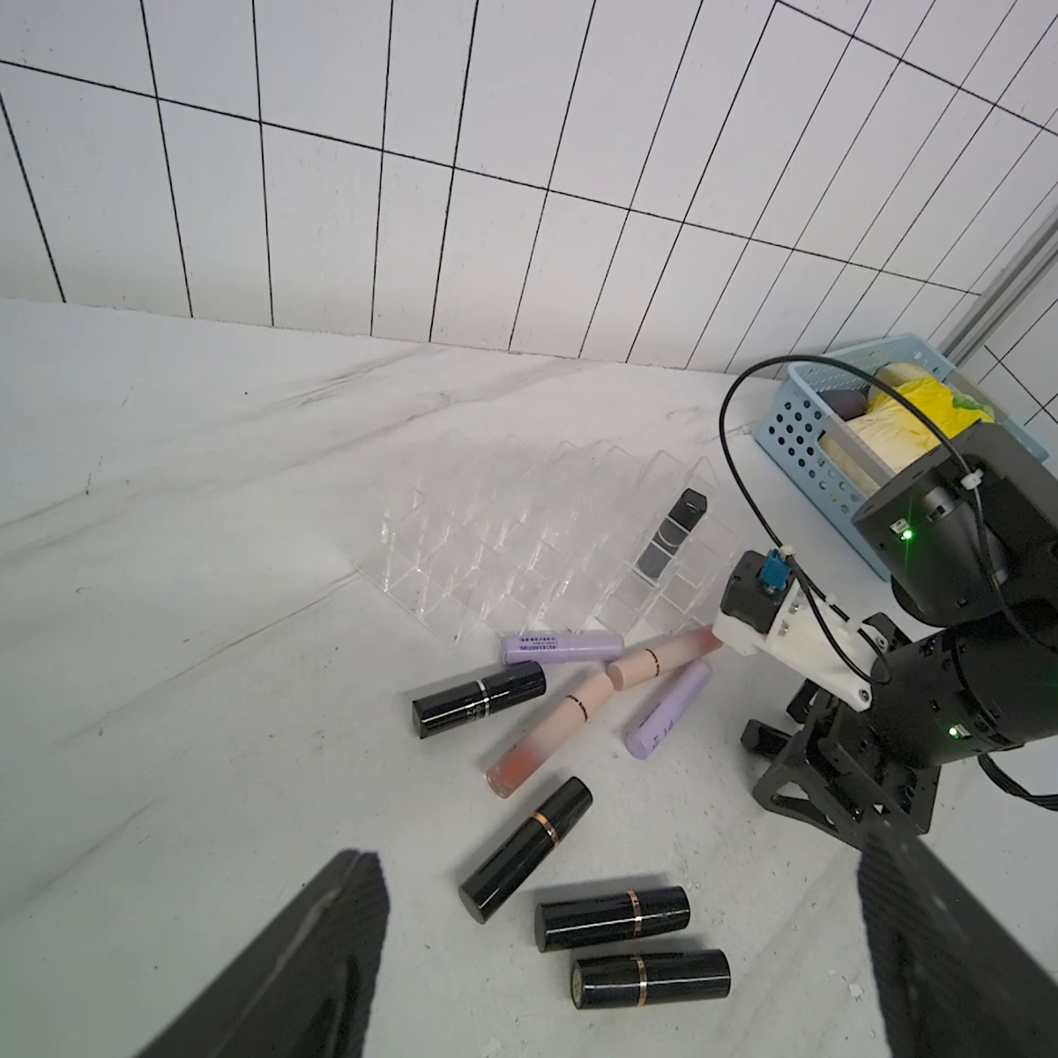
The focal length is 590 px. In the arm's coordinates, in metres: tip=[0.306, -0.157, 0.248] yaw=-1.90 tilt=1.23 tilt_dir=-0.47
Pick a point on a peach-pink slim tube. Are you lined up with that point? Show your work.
Peach-pink slim tube: pixel (585, 699)
Spot straight below the gripper: (397, 1015)
Gap right in the picture: about 0.079 m
Gap up in the picture: about 0.143 m
Picture right, in the arm's axes = (cos(yaw), sin(yaw)) = (cos(-1.90), sin(-1.90)) = (-0.323, -0.946)
Picture up, in the arm's axes = (-sin(yaw), cos(yaw)) = (0.946, -0.323)
Move = gap right * picture right + gap up * picture up = 0.079 * (-0.323, -0.946) + 0.143 * (0.946, -0.323) = (0.110, -0.121) m
Target = tip + move = (0.306, -0.157) + (0.110, -0.121) = (0.416, -0.278) m
Length of the move = sqrt(0.110^2 + (-0.121)^2) = 0.164 m
Lined up (within 0.02 m)? 0.164 >= 0.02, so no
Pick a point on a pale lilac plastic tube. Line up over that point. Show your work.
Pale lilac plastic tube: pixel (650, 733)
Spot straight below the gripper: (397, 1015)
Gap right in the picture: about 0.121 m
Gap up in the picture: about 0.130 m
Picture right, in the arm's axes = (cos(yaw), sin(yaw)) = (cos(-1.90), sin(-1.90)) = (-0.323, -0.946)
Picture up, in the arm's axes = (-sin(yaw), cos(yaw)) = (0.946, -0.323)
Move = gap right * picture right + gap up * picture up = 0.121 * (-0.323, -0.946) + 0.130 * (0.946, -0.323) = (0.084, -0.156) m
Target = tip + move = (0.306, -0.157) + (0.084, -0.156) = (0.390, -0.313) m
Length of the move = sqrt(0.084^2 + (-0.156)^2) = 0.177 m
Lined up already (within 0.02 m)? 0.177 >= 0.02, so no
